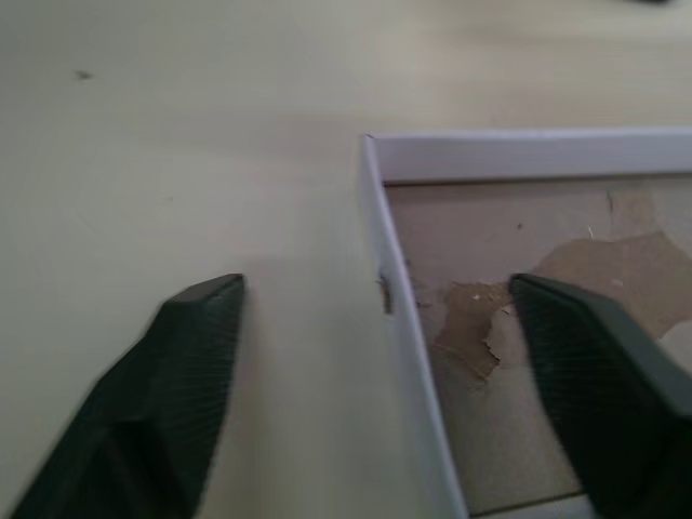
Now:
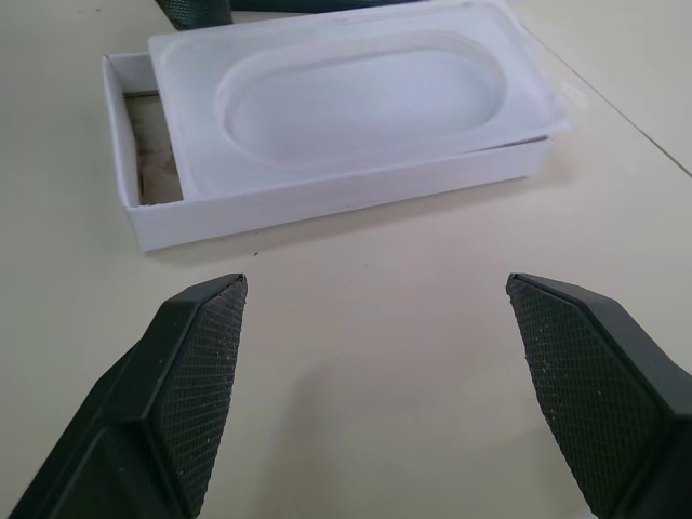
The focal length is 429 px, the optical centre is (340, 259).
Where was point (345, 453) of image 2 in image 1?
out of view
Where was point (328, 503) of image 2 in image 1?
out of view
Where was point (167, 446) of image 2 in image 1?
on the gripper
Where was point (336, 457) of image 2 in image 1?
out of view
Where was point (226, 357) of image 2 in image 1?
on the gripper
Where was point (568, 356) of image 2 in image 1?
on the gripper
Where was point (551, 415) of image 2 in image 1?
on the gripper
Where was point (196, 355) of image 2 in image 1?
on the gripper
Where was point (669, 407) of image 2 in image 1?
on the gripper
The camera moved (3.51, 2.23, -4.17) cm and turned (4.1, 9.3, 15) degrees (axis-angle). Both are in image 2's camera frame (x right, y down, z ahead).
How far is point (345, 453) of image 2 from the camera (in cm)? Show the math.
In image 1: out of view, so can't triangulate
Depth by eye ≈ 11.9 cm
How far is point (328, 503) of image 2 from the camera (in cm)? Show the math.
In image 1: out of view, so can't triangulate
Depth by eye ≈ 11.2 cm
